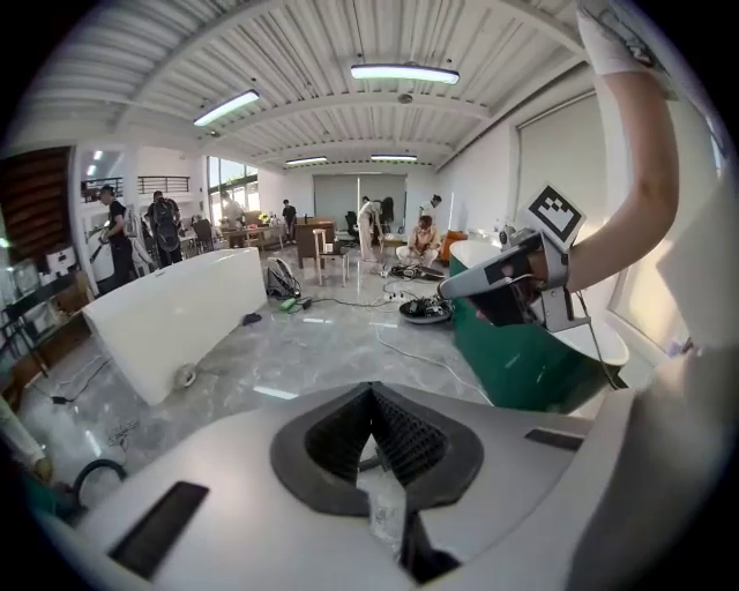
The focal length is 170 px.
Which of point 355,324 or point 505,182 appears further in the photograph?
point 505,182

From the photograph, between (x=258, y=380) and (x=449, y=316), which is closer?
(x=258, y=380)

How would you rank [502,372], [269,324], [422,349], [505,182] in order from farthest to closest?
[505,182] > [269,324] > [422,349] > [502,372]

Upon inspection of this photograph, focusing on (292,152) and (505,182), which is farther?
(292,152)

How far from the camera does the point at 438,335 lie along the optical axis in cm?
125.9

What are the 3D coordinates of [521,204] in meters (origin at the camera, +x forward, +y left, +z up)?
(1.942, -2.311, 1.413)

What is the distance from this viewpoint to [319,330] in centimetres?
130.8

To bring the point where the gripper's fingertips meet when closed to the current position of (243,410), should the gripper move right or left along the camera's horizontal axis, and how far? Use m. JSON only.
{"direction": "left", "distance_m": 0.609}

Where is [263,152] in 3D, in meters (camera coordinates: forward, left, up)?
(3.570, 2.851, 4.022)

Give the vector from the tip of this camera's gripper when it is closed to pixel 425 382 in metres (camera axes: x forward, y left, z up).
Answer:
(0.758, -0.305, -0.401)

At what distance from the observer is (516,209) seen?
205.5 centimetres

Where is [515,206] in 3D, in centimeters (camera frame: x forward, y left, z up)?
(204.1, -228.5, 143.3)

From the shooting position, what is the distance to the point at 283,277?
1.76 metres

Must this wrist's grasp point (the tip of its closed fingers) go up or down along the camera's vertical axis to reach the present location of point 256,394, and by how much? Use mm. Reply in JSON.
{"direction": "down", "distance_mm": 444}

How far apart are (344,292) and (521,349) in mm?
1739

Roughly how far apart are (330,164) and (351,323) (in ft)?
19.75

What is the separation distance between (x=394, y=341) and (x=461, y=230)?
3.97 meters

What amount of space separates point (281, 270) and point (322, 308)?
64.2 cm

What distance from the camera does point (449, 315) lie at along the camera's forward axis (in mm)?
1342

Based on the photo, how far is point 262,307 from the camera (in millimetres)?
1611

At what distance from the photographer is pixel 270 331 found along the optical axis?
1.26 metres

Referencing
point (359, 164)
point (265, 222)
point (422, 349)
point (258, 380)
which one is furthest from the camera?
point (359, 164)

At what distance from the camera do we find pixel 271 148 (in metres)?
3.41

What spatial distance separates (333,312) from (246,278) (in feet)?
2.82

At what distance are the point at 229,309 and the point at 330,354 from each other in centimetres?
92.7

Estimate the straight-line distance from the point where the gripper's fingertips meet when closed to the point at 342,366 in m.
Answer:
0.95

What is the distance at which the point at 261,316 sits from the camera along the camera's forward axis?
1.46 metres
